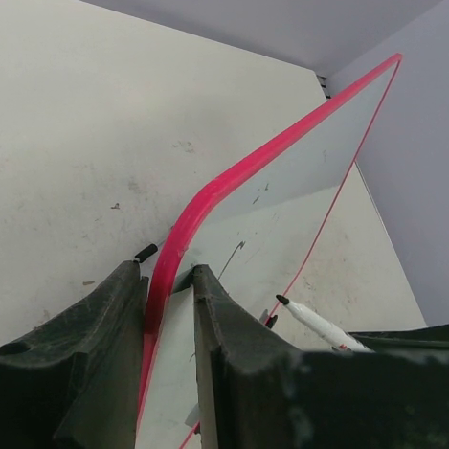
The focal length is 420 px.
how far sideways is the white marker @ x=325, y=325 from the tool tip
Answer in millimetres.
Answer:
82 mm right
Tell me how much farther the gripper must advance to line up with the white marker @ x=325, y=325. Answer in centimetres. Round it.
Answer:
2 cm
